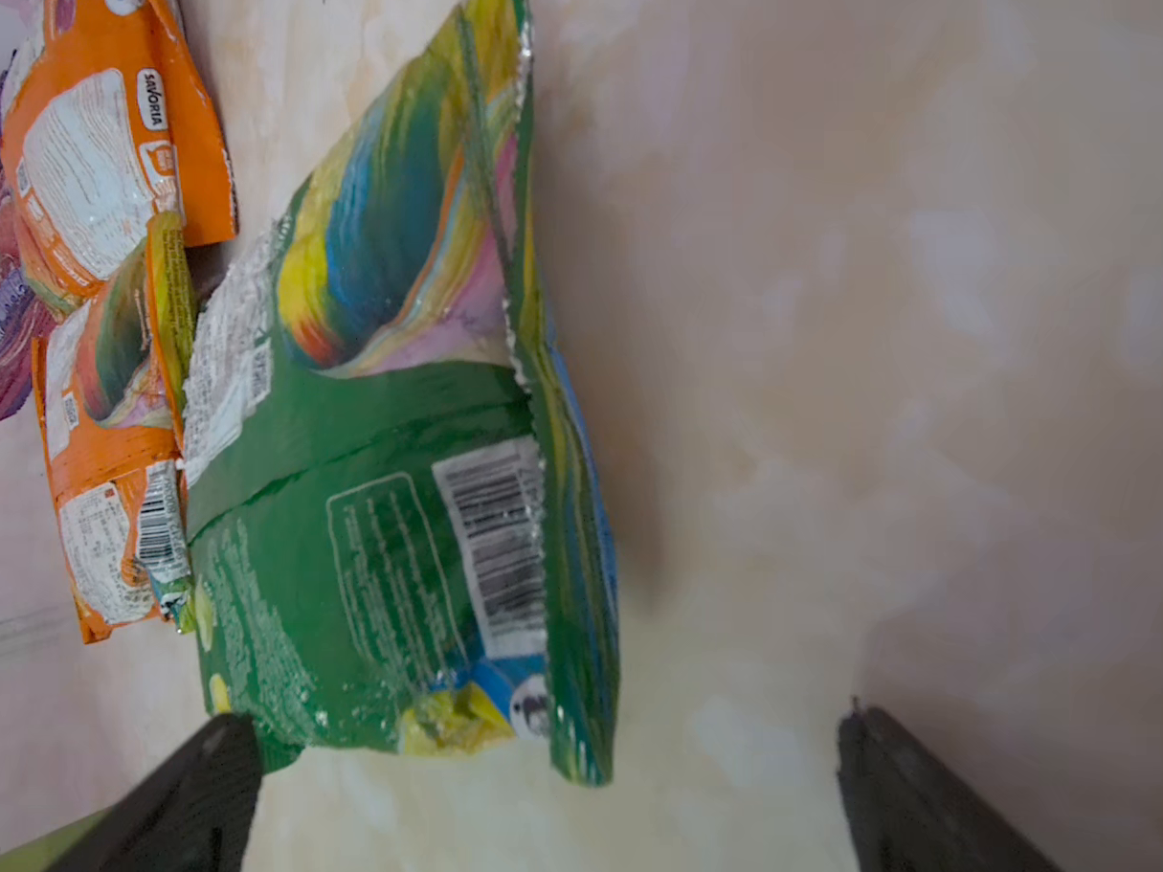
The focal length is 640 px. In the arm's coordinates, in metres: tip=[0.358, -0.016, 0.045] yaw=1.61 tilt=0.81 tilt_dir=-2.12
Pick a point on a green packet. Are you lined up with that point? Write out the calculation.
Green packet: pixel (405, 597)
Spot straight below the gripper: (590, 716)
Offset right in the image ≈ -0.030 m
Offset up in the image ≈ 0.014 m
Image right, in the arm's axes = (cos(yaw), sin(yaw)) = (cos(1.61), sin(1.61)) = (-0.039, 0.999)
Image up, in the arm's axes = (-sin(yaw), cos(yaw)) = (-0.999, -0.039)
Move = offset right * image right + offset up * image up = -0.030 * (-0.039, 0.999) + 0.014 * (-0.999, -0.039) = (-0.013, -0.031) m
New position = tip + move = (0.358, -0.016) + (-0.013, -0.031) = (0.345, -0.047) m
Length of the move = sqrt((-0.013)^2 + (-0.031)^2) = 0.034 m
Lined up (within 0.02 m)? 0.034 >= 0.02, so no
